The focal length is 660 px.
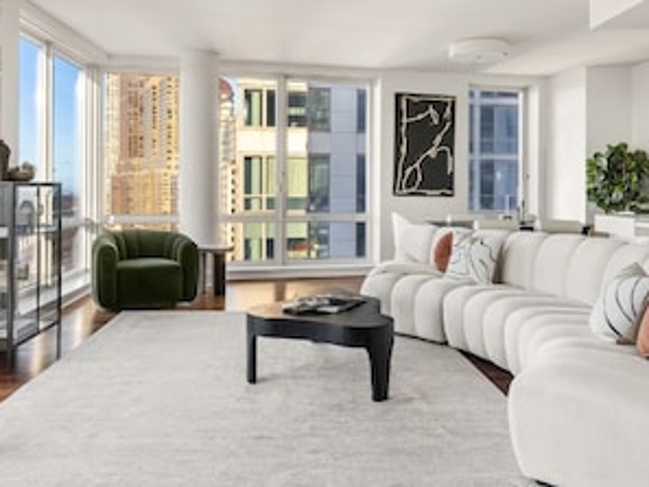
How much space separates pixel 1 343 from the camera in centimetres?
437

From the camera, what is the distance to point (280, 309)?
4032 mm

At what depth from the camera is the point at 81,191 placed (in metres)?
7.50

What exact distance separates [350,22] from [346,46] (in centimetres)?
109

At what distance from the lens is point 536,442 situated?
8.60 feet

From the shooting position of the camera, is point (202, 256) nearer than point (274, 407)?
No

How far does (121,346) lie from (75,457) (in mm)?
1999

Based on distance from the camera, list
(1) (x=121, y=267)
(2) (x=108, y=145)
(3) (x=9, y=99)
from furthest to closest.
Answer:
1. (2) (x=108, y=145)
2. (1) (x=121, y=267)
3. (3) (x=9, y=99)

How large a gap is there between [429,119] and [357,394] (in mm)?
5814

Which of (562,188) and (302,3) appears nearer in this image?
(302,3)

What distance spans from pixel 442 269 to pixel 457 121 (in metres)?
3.98

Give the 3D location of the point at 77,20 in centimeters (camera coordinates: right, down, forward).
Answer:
(-239, -216, 611)

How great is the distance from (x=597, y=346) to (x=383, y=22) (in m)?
4.14

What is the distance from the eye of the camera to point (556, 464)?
2.58 metres

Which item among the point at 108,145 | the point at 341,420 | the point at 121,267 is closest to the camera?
the point at 341,420

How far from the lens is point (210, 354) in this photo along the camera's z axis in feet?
14.9

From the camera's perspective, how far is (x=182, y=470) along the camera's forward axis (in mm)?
2695

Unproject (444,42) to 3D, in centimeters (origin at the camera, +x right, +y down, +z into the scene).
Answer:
(128, -218, 708)

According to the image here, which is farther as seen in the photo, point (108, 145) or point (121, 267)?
point (108, 145)

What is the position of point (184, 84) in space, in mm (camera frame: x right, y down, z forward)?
(-1587, -1809, 7269)

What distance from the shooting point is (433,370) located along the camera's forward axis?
424cm

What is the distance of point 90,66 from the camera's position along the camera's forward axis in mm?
7583

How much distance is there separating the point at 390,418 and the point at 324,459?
612 millimetres
